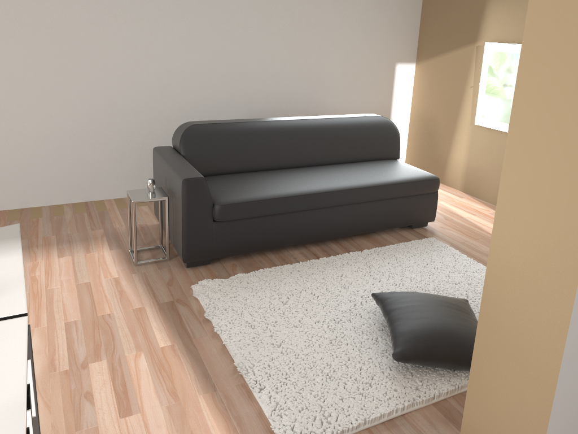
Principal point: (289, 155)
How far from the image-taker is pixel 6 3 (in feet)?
12.7

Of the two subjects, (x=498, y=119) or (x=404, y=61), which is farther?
(x=404, y=61)

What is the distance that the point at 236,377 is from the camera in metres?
2.36

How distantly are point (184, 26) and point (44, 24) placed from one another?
3.76ft

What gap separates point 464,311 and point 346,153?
196 centimetres

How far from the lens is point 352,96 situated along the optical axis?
218 inches

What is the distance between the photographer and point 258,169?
4003 millimetres

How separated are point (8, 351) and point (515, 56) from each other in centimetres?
450

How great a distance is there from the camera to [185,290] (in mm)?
3103

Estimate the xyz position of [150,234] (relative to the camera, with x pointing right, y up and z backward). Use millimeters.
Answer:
(-1079, -619, -3884)

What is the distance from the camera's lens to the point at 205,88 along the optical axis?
4758mm

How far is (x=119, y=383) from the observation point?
89.9 inches

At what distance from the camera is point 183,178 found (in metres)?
3.19

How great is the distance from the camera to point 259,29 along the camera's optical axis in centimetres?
486

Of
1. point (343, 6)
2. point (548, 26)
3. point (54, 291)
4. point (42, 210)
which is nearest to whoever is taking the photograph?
point (548, 26)

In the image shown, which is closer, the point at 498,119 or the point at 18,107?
the point at 18,107

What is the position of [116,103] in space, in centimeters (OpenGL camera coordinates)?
(-154, 46, -443)

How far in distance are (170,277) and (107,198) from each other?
1668mm

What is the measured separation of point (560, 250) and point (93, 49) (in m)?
4.00

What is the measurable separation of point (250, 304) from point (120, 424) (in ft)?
3.28

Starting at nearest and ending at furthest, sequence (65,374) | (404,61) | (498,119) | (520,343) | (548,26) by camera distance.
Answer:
(548,26) < (520,343) < (65,374) < (498,119) < (404,61)

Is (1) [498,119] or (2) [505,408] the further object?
(1) [498,119]

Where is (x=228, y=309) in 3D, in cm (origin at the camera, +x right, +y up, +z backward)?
(-35, -88, -284)
